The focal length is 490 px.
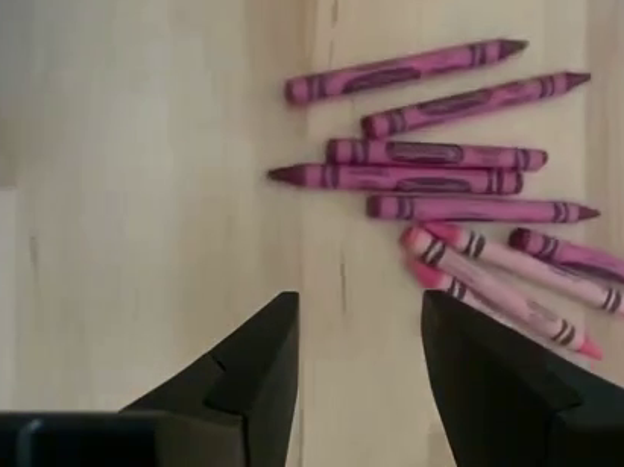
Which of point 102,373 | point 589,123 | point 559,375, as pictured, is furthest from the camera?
point 589,123

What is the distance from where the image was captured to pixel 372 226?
0.571 feet

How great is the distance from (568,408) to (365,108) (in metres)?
0.133

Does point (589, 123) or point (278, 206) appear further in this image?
point (589, 123)

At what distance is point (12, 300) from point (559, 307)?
0.628 ft

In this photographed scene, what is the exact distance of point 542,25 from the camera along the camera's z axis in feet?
0.607

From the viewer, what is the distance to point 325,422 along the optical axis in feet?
0.563

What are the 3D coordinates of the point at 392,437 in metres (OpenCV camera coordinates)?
(0.029, 0.073, 0.176)

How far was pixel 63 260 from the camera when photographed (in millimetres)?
156

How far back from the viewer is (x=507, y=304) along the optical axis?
180 millimetres

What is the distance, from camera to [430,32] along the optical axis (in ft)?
0.582

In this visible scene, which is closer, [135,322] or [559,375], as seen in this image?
[559,375]

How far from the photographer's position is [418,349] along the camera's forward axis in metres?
0.177

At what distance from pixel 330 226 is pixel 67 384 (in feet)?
0.323

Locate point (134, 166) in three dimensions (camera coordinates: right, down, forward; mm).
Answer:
(-58, -22, 160)

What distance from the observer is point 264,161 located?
167 millimetres

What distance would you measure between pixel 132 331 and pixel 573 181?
170mm
